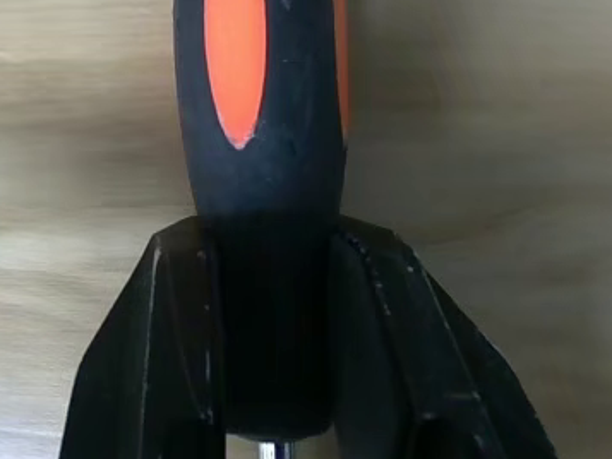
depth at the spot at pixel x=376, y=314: 7 centimetres.
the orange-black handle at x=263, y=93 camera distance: 8 centimetres.
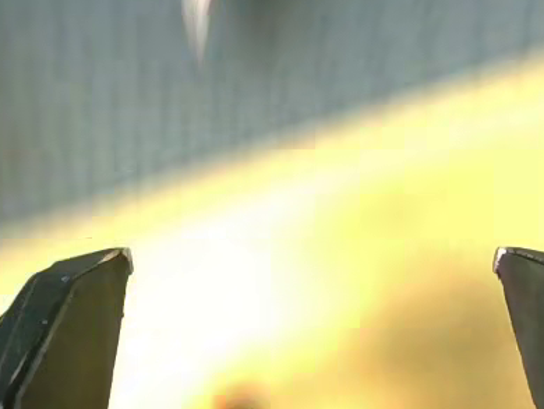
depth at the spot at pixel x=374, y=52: 26 centimetres.
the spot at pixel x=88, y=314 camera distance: 8 centimetres.
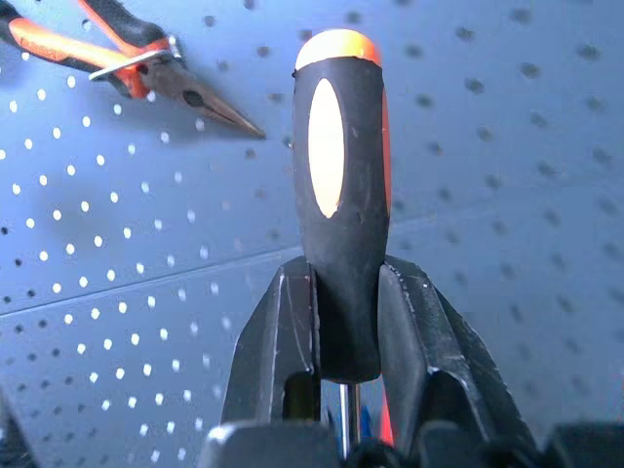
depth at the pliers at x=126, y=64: 18 centimetres.
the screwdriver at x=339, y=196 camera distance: 8 centimetres.
